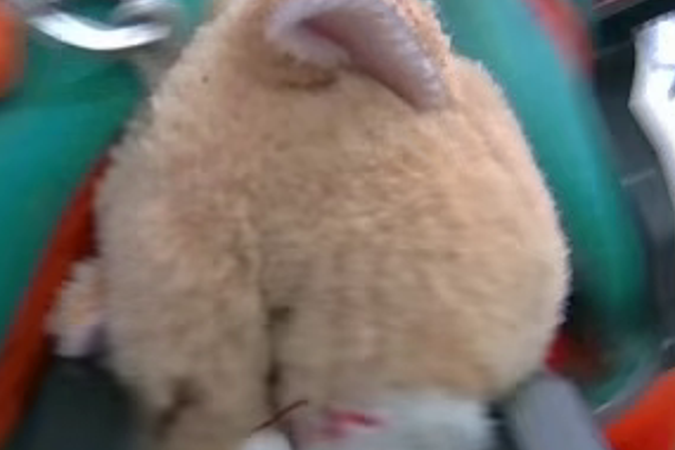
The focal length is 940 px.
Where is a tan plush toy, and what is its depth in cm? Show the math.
Pixel: (325, 275)
Endpoints: (58, 318), (488, 443)
Span in pixels = √((488 − 58)² + (443 − 318)²) = 448 px
Real span ≈ 3.7 cm
Depth = focal length × real span ÷ span in pixels = 940 × 3.7 ÷ 448 = 7.8 cm
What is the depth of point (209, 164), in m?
0.077
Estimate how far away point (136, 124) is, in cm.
8.1
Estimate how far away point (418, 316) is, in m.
0.072
